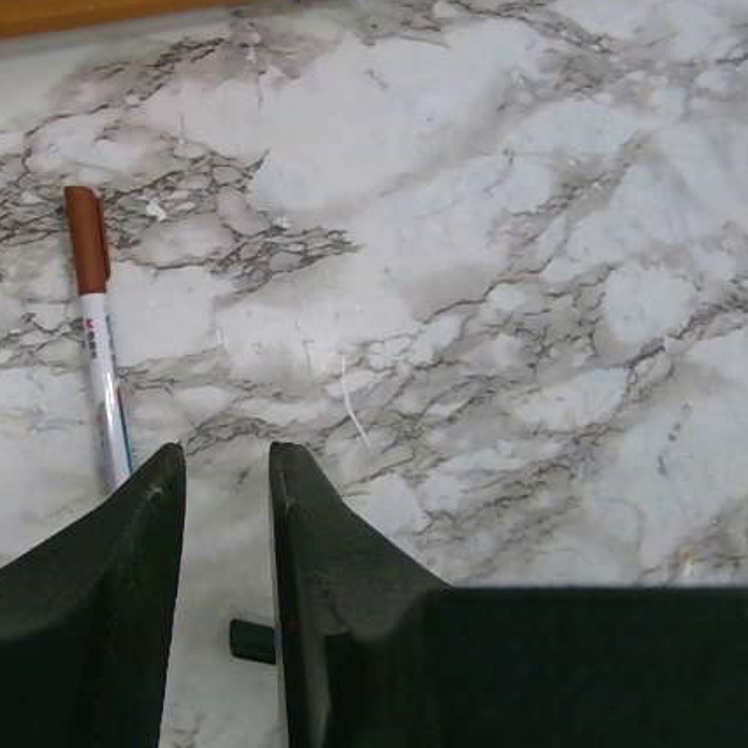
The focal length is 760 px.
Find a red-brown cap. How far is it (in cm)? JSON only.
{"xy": [85, 209], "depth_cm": 28.7}
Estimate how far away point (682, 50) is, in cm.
43.6
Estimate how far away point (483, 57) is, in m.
0.381
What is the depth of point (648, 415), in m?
0.391
